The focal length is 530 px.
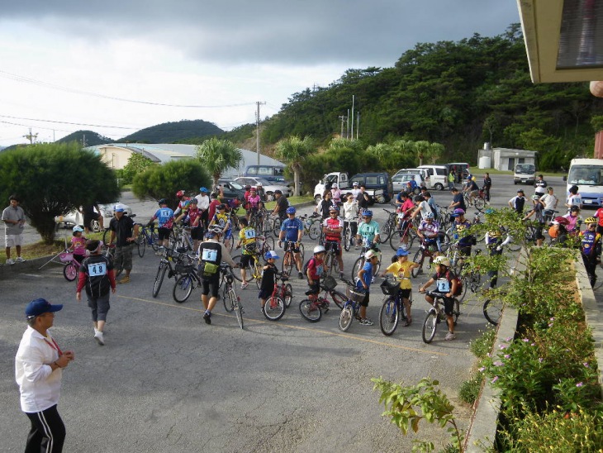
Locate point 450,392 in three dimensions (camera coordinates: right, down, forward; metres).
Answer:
(1.93, 2.14, 6.79)

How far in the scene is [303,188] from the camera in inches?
1312

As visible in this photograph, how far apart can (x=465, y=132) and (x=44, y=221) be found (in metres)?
72.3

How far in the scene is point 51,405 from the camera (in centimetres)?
464

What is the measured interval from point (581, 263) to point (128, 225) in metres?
10.1

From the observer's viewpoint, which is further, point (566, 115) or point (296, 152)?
point (566, 115)

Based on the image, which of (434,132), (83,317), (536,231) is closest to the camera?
(83,317)

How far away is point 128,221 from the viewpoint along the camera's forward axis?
39.6 feet

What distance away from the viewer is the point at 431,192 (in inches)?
1430

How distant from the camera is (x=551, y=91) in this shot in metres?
70.8

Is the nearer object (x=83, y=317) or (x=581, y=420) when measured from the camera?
(x=581, y=420)

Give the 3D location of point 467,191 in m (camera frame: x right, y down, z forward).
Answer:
(8.40, -1.78, 26.69)

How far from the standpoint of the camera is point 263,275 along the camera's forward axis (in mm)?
9531

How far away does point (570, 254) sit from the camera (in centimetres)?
798

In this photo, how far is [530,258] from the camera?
8297 millimetres

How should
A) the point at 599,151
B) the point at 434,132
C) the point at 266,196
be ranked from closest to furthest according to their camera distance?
the point at 266,196 → the point at 599,151 → the point at 434,132

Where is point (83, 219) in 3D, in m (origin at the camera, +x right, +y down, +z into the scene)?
(-6.87, -0.22, 16.55)

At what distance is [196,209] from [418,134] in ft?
219

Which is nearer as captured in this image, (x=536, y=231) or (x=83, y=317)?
(x=83, y=317)

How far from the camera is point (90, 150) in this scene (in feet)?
52.2

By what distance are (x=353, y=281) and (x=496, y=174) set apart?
51595 mm

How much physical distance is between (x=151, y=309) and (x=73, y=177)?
6.77 meters

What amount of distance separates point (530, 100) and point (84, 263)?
7307 cm
